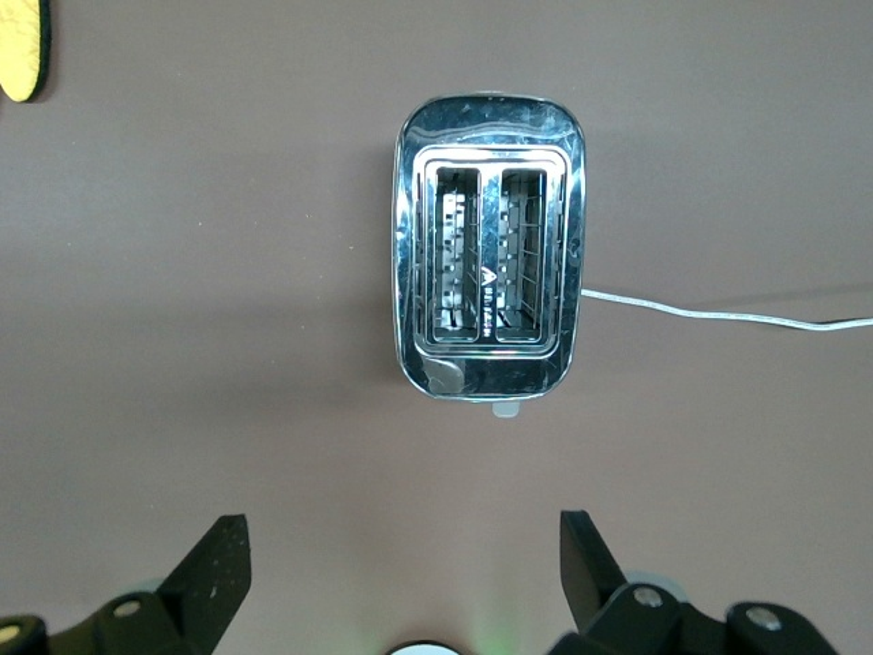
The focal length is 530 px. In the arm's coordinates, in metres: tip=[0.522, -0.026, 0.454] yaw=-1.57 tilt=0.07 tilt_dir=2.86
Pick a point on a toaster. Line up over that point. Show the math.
Toaster: at (490, 137)
Spot straight below the gripper: (430, 338)
Gap right in the image: about 0.049 m
Gap up in the image: about 0.159 m
Image right, in the arm's axes = (cos(yaw), sin(yaw)) = (cos(-1.57), sin(-1.57)) = (0.001, -1.000)
Image up, in the arm's axes = (-sin(yaw), cos(yaw)) = (1.000, 0.001)
Move = gap right * image right + gap up * image up = 0.049 * (0.001, -1.000) + 0.159 * (1.000, 0.001) = (0.159, -0.049) m
Goal = tip + move = (0.522, -0.026) + (0.159, -0.049) = (0.681, -0.075) m
Length of the move = sqrt(0.159^2 + (-0.049)^2) = 0.166 m
Lined up before moving (within 0.02 m)? 0.166 >= 0.02, so no
